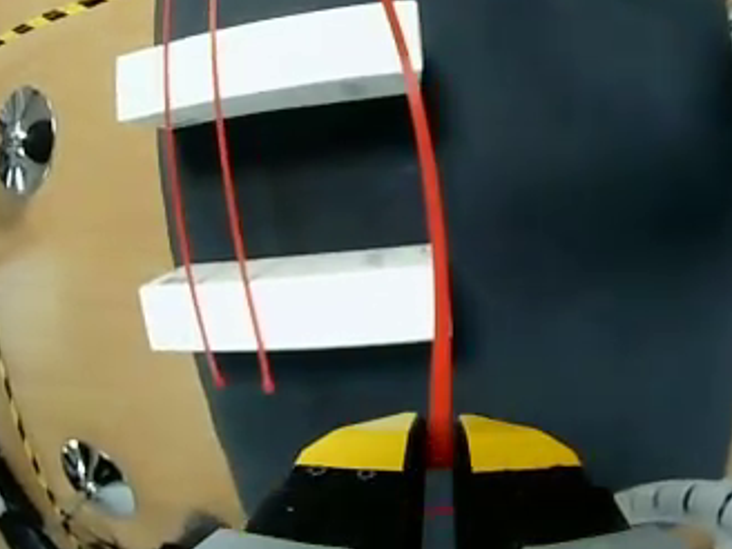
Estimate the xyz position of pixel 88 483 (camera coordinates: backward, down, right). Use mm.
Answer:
(-1566, 877, -1167)

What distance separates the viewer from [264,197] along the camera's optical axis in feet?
1.601

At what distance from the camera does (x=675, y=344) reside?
48.1cm

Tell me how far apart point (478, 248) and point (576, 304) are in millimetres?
129

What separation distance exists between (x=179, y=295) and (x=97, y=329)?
1306 millimetres

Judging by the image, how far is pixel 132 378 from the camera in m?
1.467

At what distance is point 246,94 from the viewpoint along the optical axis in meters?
0.363

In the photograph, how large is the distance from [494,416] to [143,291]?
398 millimetres

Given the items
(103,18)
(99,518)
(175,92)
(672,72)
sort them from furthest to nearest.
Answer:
(99,518) > (103,18) > (672,72) > (175,92)

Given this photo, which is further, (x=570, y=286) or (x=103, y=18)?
(x=103, y=18)

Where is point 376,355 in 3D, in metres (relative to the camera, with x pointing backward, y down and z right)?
(-0.515, 0.089, 0.010)

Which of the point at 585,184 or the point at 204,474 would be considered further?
the point at 204,474

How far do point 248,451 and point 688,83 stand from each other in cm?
69.2

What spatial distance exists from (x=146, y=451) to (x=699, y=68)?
6.200 feet

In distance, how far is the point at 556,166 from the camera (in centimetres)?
45.3

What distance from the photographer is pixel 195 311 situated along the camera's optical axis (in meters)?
0.404

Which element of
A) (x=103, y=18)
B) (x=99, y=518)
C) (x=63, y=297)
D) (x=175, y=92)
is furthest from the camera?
(x=99, y=518)

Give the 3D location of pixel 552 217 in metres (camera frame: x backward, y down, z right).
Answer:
(-0.466, -0.058, 0.194)

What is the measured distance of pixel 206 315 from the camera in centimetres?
40.4

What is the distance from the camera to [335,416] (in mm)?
537

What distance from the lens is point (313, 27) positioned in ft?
1.127

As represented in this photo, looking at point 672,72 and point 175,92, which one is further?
point 672,72

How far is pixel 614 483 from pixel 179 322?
1.836 feet
